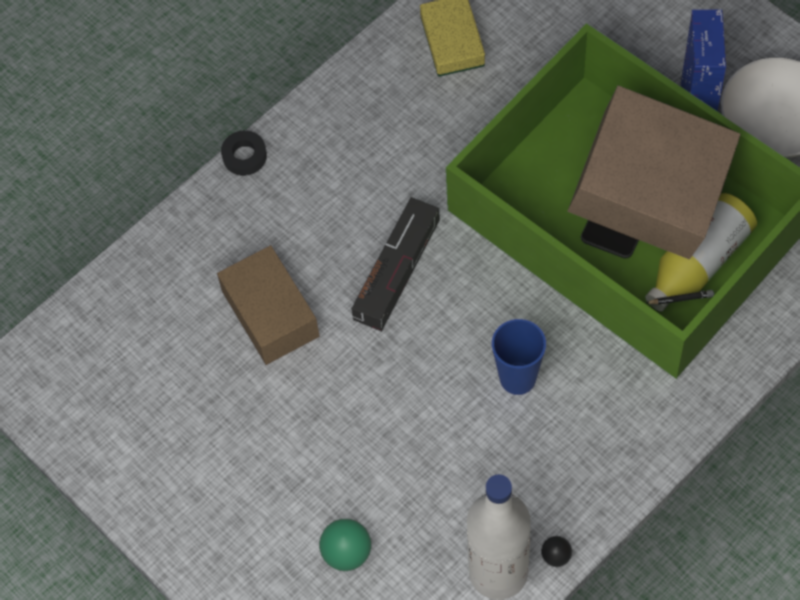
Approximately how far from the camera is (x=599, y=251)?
2.671m

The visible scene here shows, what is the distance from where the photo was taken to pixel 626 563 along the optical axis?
311.4cm

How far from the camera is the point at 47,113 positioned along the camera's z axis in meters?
3.540

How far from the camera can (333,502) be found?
2.530 metres

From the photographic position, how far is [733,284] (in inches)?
98.82

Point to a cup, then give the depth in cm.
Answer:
(518, 354), 258.4 cm

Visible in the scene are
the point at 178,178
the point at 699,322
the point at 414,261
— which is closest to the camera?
the point at 699,322

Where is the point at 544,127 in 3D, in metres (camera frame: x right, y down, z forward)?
(0.205, -0.245, 2.763)

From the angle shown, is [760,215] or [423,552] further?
[760,215]

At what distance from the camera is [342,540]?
7.992 ft

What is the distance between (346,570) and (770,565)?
36.45 inches

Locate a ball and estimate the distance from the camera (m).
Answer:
(556, 551), 2.446 m

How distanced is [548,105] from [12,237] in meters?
1.133

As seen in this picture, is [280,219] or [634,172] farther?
[280,219]

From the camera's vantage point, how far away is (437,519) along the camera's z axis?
2513mm

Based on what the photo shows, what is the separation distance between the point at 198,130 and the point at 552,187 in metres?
0.990

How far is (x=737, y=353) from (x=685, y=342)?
0.139 metres

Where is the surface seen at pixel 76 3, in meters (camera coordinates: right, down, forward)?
(-0.606, -0.555, 3.646)

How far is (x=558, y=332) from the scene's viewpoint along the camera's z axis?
103.28 inches
